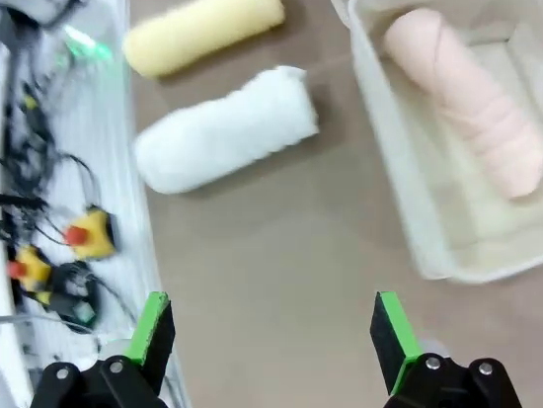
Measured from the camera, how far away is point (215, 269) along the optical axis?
1.402ft

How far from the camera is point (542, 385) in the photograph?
0.291 m

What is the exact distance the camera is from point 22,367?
0.667 m

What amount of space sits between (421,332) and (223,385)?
0.247m

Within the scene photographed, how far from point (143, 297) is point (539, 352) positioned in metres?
0.628

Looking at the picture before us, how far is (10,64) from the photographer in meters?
0.848

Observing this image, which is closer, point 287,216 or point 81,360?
point 287,216

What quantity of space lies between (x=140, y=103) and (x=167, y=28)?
12.7cm

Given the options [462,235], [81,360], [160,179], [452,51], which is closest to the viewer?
[452,51]

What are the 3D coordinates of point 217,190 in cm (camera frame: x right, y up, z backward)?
(-6.6, 1.7, -43.8)

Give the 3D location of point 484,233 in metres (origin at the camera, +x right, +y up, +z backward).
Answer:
(0.229, -0.031, -0.340)

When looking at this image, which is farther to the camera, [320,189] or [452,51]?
[320,189]

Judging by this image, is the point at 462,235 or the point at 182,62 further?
the point at 182,62

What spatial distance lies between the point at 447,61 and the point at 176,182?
31.3cm

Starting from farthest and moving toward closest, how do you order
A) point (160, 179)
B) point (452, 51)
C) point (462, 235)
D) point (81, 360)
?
point (81, 360) → point (160, 179) → point (462, 235) → point (452, 51)

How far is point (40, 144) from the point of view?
73.1 cm

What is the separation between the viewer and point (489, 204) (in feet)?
1.122

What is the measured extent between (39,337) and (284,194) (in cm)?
72.4

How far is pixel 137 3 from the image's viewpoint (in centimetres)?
52.5

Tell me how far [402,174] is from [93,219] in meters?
0.551

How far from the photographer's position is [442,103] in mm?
315

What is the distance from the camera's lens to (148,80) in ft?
1.616

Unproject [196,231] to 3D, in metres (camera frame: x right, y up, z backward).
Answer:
(-0.093, -0.034, -0.441)
